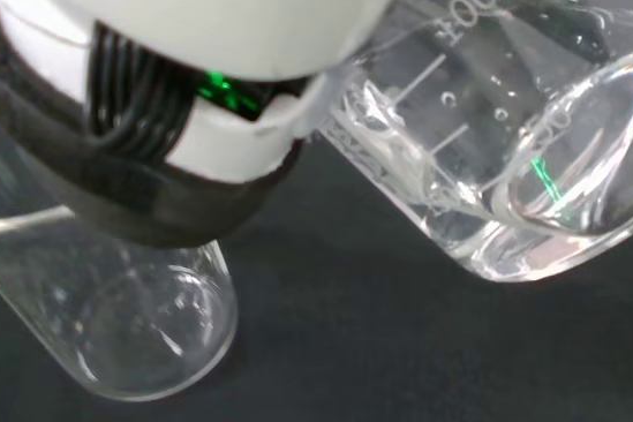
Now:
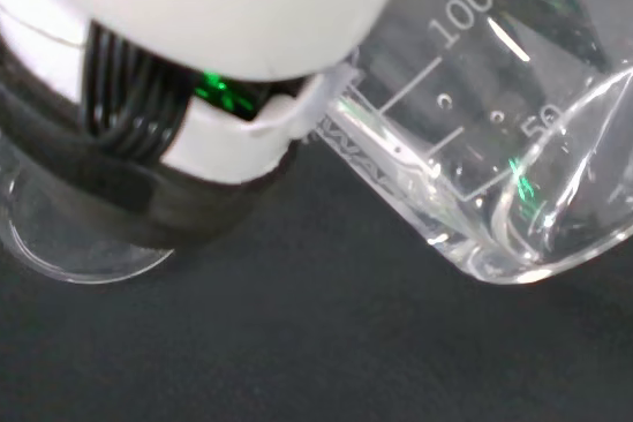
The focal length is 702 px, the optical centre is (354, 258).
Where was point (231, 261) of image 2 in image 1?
[278, 356]
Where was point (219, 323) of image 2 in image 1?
[275, 415]
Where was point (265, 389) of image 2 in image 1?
out of view
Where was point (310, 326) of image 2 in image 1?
[361, 401]
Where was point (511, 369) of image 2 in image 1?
[573, 402]
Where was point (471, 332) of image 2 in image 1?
[523, 374]
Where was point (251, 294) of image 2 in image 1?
[301, 382]
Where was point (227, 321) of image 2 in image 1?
[282, 411]
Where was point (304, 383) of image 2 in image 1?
out of view
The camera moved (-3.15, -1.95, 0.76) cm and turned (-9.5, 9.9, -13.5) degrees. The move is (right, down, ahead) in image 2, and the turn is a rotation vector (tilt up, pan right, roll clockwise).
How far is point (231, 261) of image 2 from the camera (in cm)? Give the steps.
Match in image 1: (278, 356)
Lens distortion: small
Corrected for the turn = (278, 356) rotated by (9.5, -9.9, 13.5) degrees = (146, 206)
Disparity in x = 146 - 231 = -85 px
Pixels from centre = 146 - 354 = -208 px
Depth = (focal length × move right - pixels from centre × move ahead) / disparity = (702 × (-3.15) - (-208) × 0.76) / (-85) = (-2211.3 - (-158.08)) / (-85) = -2053.22 / (-85) = 24.2 cm
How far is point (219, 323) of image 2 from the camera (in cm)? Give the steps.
Match in image 1: (275, 415)
Lens distortion: small
Corrected for the turn = (275, 415) rotated by (9.5, -9.9, 13.5) degrees = (130, 263)
Disparity in x = 130 - 219 = -89 px
Pixels from centre = 130 - 354 = -224 px
Depth = (focal length × move right - pixels from centre × move ahead) / disparity = (702 × (-3.15) - (-224) × 0.76) / (-89) = (-2211.3 - (-170.24)) / (-89) = -2041.06 / (-89) = 22.9 cm
